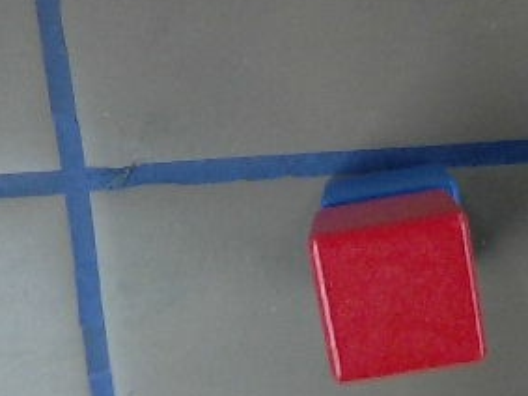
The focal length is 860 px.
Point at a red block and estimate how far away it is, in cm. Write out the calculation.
Position in the image: (394, 264)
Edges: (319, 297), (474, 272)
Apparent span = √((474 - 319)² + (297 - 272)²) = 157 px
Actual span ≈ 4.9 cm
Distance from the camera = focal length × actual span / apparent span = 860 × 4.9 / 157 = 26.8 cm
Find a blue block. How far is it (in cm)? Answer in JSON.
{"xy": [347, 189], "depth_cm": 32.2}
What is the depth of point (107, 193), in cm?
35.4
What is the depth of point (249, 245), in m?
0.360
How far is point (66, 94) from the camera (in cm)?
34.4
